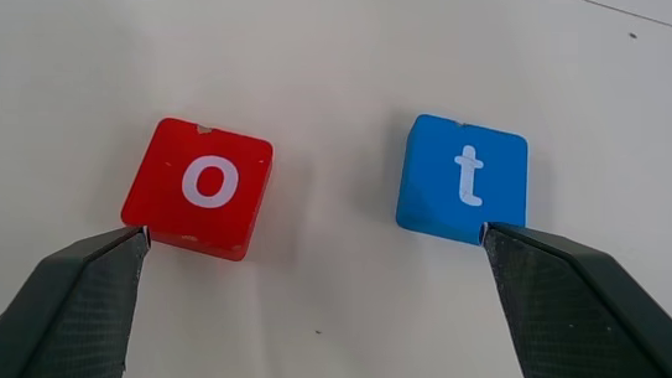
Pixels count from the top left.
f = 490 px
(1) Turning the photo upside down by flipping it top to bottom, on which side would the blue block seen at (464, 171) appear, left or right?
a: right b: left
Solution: a: right
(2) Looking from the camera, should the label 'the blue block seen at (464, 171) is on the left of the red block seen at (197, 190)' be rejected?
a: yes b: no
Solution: a: yes
